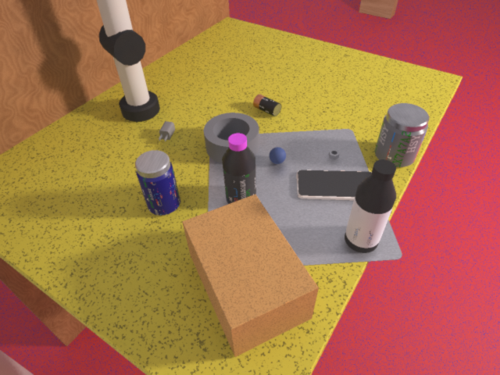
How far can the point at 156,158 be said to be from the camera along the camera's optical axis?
2.047 feet

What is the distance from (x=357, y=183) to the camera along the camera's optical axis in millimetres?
714

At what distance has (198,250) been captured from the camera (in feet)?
1.699

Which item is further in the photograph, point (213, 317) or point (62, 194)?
point (62, 194)

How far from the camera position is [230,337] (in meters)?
0.473

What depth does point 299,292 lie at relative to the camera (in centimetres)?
47.1

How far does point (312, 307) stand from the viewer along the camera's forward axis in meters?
0.511

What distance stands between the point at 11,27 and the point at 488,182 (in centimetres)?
188.3

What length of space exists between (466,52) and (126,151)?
8.654 feet

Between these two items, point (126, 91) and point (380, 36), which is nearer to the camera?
point (126, 91)

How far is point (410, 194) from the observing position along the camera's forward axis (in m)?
1.687

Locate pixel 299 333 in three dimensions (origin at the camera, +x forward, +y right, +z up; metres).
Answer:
(0.528, 0.070, -0.206)

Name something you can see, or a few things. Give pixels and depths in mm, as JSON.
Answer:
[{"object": "phone", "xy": [329, 183], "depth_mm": 715}]

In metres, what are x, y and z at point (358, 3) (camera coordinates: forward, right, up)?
(3.224, 0.933, 1.586)

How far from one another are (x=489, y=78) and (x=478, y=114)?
0.438m

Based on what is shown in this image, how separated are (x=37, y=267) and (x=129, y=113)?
1.305 feet

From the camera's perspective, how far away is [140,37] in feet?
2.505

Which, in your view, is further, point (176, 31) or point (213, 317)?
point (176, 31)
